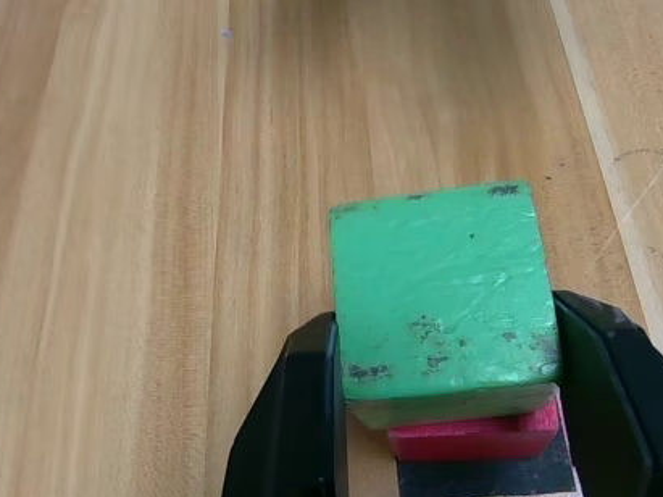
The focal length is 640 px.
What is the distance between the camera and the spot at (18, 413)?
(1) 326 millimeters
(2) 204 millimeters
2
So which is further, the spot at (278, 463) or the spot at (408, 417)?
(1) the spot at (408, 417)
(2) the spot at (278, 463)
1
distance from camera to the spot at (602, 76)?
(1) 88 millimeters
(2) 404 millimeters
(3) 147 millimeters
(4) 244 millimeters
4
